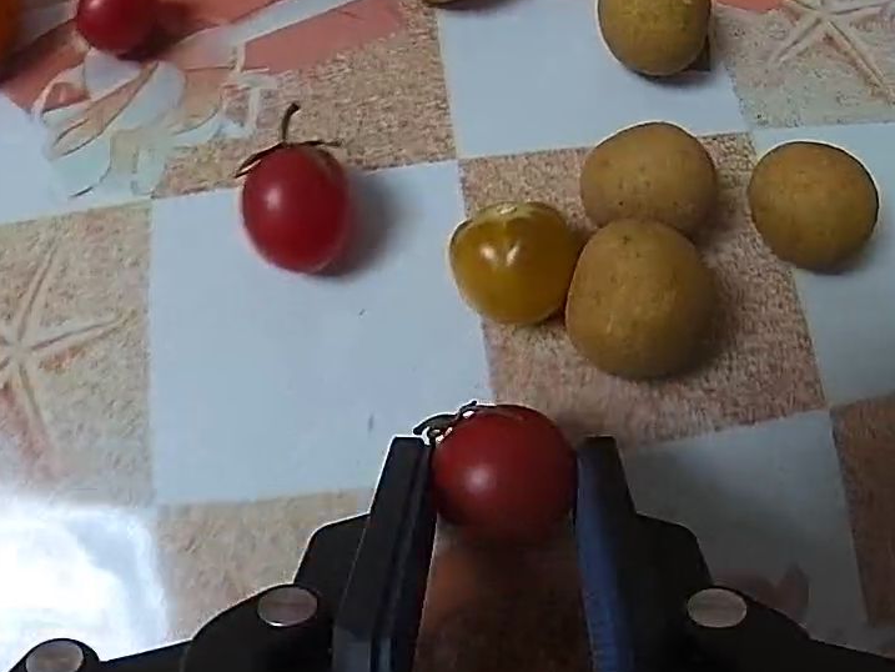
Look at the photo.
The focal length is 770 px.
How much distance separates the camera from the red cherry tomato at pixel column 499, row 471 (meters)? ~0.110 meters.
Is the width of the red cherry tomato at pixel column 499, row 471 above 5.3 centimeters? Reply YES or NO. NO.
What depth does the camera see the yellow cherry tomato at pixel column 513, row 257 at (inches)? ~5.2 inches.
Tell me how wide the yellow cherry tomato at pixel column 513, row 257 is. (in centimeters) ~2.2 centimeters.
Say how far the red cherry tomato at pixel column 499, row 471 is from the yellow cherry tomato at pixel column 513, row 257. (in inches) ~1.5 inches.
